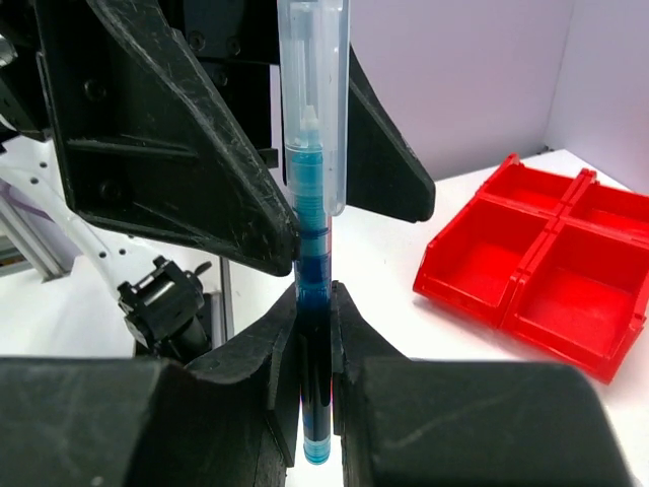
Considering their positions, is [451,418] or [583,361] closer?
[451,418]

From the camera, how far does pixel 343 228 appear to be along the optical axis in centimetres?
70.4

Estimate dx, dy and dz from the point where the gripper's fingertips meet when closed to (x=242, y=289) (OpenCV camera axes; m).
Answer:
(-0.136, 0.058, 0.475)

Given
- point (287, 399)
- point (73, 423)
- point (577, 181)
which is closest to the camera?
point (73, 423)

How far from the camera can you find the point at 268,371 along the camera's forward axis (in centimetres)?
7.4

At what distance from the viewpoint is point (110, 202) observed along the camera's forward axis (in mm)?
124

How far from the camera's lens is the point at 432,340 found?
0.505 metres

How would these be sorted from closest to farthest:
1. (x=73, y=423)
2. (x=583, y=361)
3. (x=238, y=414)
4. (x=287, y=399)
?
(x=73, y=423)
(x=238, y=414)
(x=287, y=399)
(x=583, y=361)

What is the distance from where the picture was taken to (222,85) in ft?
0.497

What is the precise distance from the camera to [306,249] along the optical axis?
10.1 centimetres

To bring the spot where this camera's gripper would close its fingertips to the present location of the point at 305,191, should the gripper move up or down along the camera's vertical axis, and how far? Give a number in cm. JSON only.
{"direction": "up", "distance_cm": 3.1}

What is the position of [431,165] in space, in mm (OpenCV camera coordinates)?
(201, -153, 815)

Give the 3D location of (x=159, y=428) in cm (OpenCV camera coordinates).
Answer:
(-1.6, 1.7, 3.6)

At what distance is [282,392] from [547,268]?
1.732 ft

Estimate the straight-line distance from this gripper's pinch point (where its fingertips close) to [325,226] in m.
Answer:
0.055

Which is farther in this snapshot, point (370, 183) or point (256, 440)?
point (370, 183)

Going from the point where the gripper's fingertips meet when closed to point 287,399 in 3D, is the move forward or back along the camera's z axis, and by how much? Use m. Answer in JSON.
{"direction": "back", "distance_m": 0.054}

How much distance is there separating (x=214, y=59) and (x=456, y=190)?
0.662 meters

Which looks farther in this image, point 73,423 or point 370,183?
point 370,183

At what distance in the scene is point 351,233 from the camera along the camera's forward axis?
0.691 meters

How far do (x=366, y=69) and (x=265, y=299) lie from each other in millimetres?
410

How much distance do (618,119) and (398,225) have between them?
0.409m

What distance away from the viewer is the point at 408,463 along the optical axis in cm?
2.9

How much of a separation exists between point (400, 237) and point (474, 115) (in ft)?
1.008

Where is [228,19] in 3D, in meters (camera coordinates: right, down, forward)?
(-0.038, -0.080, 0.143)

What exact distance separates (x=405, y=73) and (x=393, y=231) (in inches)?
10.76

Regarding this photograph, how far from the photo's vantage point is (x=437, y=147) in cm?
79.2
